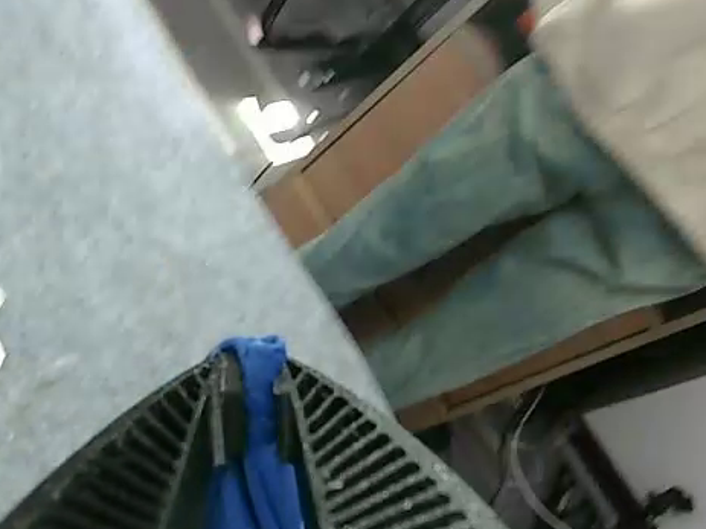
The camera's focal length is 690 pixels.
| more remote of point (677, 119) and point (595, 508) | point (595, 508) |
| camera range to point (482, 343) | 94 cm |
| extra depth of point (194, 337) over point (360, 433) | 25 cm |
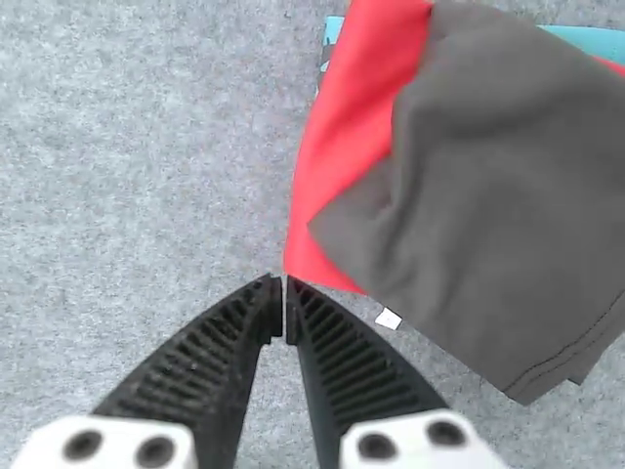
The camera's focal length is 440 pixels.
| more remote of point (339, 392) and point (297, 49) | point (297, 49) |
| camera range to point (502, 279) | 22 cm |
| extra depth of point (22, 79) over point (165, 422) | 16 cm |
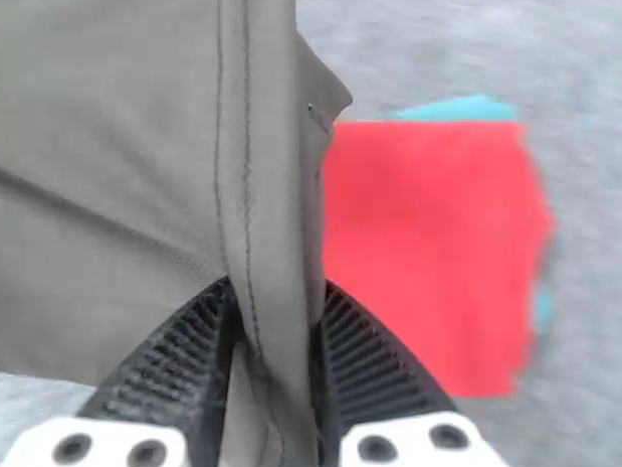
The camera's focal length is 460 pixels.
| camera range to point (582, 337) | 28 cm |
